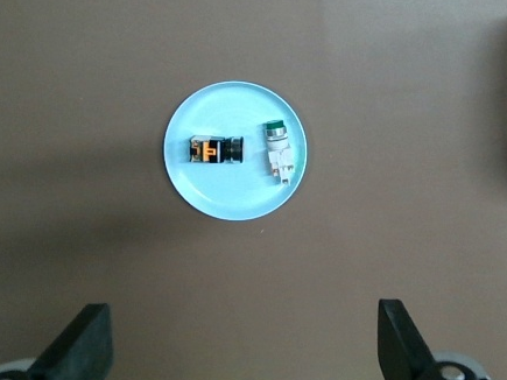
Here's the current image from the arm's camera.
Input: Planning a pinch grasp: is the light blue plate narrower than the 0.32 metres finger gap? True or false?
Output: true
